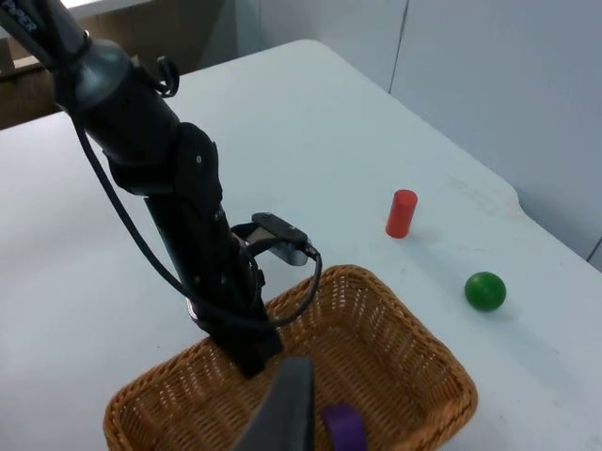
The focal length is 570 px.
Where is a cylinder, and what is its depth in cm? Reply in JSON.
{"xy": [402, 212], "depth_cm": 70.8}
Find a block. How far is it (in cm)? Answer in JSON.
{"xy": [345, 427], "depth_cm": 51.9}
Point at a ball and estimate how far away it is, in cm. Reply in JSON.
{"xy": [486, 290], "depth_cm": 64.5}
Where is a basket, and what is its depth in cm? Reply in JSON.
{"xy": [376, 357], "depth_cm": 60.6}
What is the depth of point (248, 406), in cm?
55.9
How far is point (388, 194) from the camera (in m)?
0.798
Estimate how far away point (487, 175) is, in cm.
84.3
